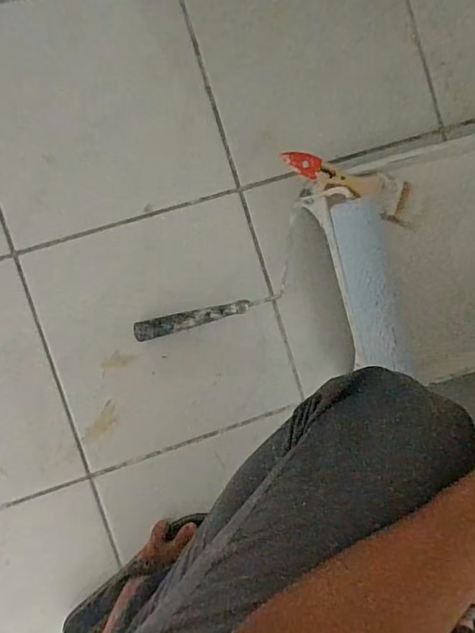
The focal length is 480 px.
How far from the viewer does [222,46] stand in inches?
24.84

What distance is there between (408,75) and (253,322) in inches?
16.12

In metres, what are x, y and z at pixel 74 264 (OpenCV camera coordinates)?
(-0.203, -0.065, 0.594)

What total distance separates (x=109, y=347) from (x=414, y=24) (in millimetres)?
610

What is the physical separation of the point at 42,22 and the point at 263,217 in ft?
1.21

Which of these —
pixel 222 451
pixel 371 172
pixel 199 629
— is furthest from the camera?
pixel 222 451

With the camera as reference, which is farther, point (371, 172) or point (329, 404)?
point (371, 172)

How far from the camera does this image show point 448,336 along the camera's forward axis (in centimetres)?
62.3

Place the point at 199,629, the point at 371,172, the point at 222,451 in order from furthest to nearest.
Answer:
1. the point at 222,451
2. the point at 371,172
3. the point at 199,629

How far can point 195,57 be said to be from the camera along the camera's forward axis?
62.8 centimetres

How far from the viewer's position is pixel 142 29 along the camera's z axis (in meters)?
0.62

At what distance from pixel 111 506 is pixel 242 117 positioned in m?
0.54

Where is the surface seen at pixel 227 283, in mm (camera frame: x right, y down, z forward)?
(-14, -45, 645)

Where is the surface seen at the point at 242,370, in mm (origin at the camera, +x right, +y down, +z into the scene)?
(7, 73, 651)

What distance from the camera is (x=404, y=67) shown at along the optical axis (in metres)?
0.67

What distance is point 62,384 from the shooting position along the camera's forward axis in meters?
0.62

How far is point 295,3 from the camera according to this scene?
0.64 m

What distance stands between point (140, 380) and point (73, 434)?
111mm

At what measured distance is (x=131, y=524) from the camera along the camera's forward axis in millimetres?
624

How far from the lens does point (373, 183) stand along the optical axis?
581 mm

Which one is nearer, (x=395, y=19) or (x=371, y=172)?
(x=371, y=172)

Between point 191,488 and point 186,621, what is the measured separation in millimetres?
278

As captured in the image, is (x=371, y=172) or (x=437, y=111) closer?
(x=371, y=172)
